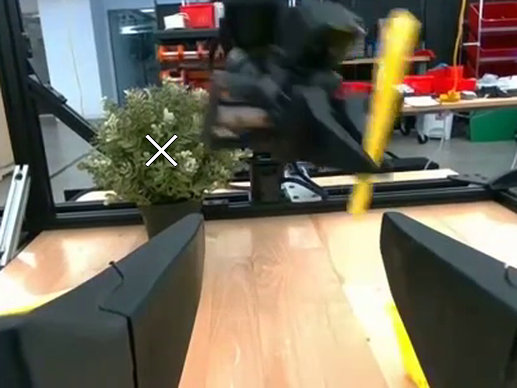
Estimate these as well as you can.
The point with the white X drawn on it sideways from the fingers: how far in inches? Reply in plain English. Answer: Close to 4.6 inches left.
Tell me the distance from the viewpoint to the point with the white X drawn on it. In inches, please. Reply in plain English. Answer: Depth: 18.8 inches.
